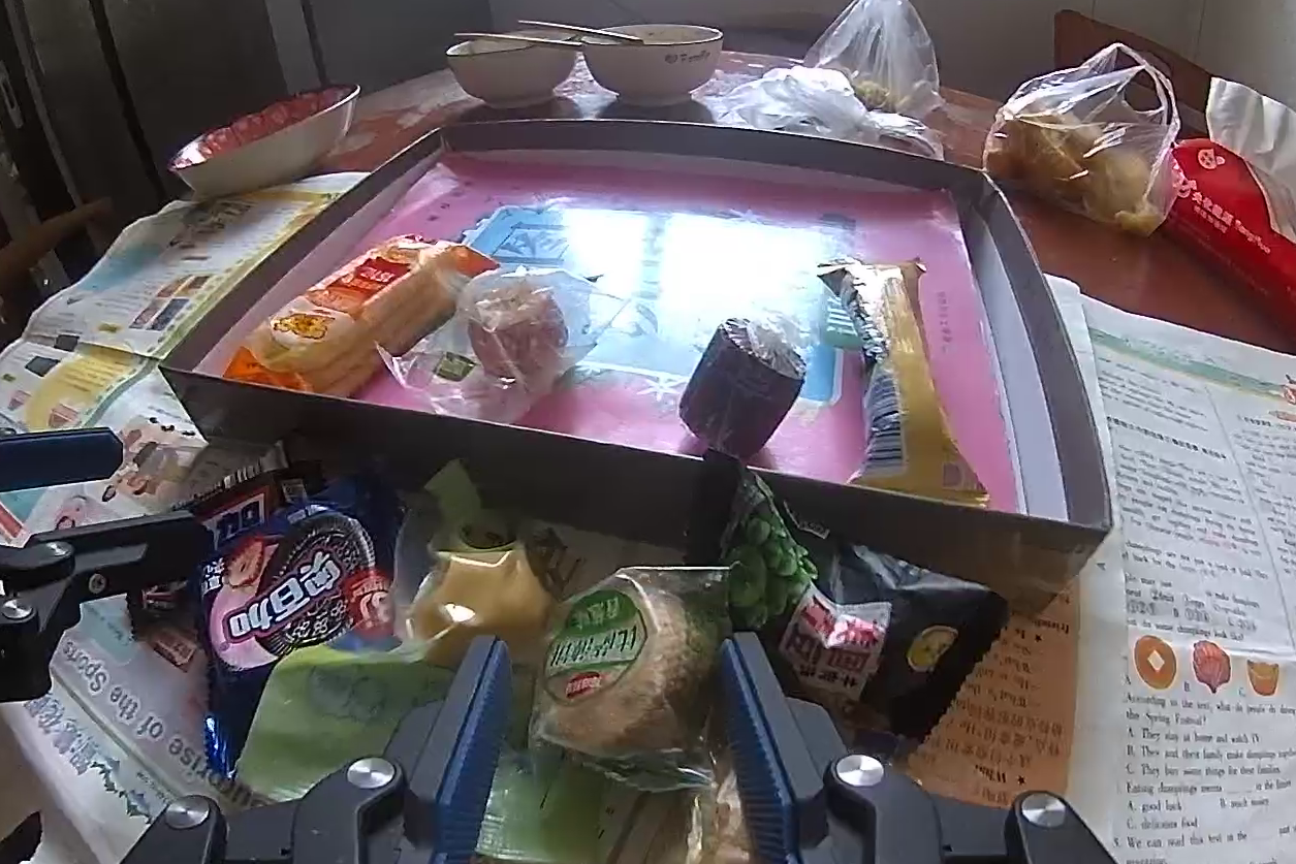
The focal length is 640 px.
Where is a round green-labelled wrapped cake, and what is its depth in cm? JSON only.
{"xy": [626, 675], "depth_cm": 10.8}
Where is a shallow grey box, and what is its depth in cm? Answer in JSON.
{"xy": [1065, 427], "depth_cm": 15.2}
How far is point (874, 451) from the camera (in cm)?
15.2
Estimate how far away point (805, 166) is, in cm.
28.1
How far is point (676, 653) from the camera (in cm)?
11.0
